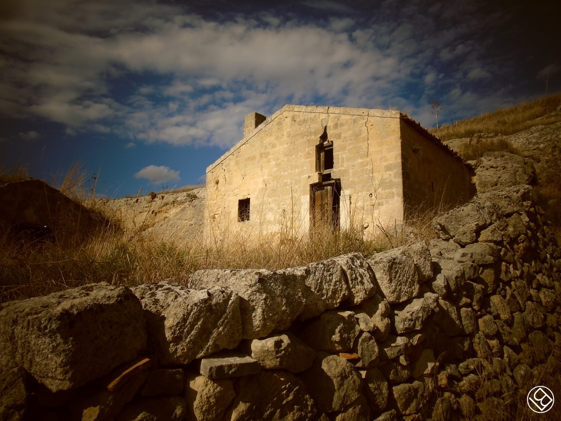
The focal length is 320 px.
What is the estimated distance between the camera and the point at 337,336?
234 cm

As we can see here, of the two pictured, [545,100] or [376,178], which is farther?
[545,100]

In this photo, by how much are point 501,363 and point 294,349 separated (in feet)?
8.82

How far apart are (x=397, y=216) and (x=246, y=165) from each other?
5.00 m

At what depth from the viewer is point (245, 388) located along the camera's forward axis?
1.84 m

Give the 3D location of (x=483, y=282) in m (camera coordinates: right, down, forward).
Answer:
(2.37, 0.84, 3.75)

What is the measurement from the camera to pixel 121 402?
59.6 inches

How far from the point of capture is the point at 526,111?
57.8ft

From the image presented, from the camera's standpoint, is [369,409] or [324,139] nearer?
[369,409]

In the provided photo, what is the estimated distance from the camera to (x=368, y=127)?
7770 millimetres

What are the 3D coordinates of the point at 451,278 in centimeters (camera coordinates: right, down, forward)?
(183, 73, 342)

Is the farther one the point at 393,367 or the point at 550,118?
the point at 550,118

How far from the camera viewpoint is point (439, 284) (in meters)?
3.27

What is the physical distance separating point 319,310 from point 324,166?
21.8ft

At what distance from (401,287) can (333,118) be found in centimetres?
630

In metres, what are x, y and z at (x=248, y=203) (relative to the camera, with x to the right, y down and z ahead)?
(-1.00, -0.22, 10.01)

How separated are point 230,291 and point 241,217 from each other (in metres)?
7.94

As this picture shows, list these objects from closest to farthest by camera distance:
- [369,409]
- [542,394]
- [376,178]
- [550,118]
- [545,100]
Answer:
[369,409] → [542,394] → [376,178] → [550,118] → [545,100]

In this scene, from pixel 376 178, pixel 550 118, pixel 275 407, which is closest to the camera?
pixel 275 407

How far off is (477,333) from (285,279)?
2469mm

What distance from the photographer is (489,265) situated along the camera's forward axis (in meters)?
3.79

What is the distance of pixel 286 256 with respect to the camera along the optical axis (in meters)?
3.21

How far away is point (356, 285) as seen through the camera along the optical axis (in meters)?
2.64
